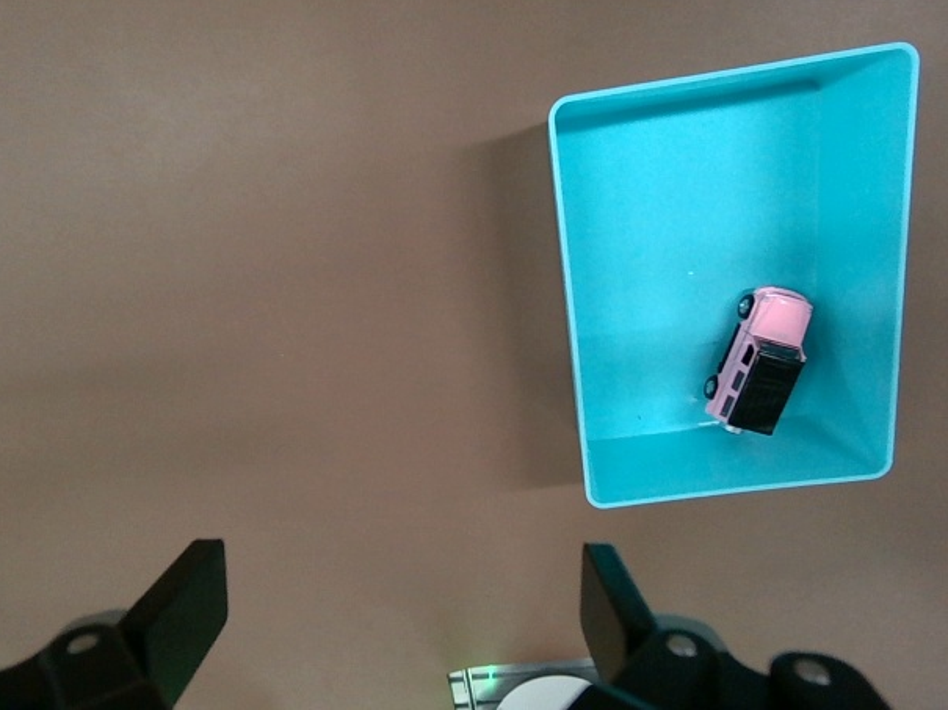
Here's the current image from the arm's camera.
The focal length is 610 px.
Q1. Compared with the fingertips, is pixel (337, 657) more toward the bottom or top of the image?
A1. bottom

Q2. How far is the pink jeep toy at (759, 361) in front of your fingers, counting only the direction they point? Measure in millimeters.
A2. about 332 millimetres

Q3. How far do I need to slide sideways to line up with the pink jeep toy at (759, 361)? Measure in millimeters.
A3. 268 millimetres right

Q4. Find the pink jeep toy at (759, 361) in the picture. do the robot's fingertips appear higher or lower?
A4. lower

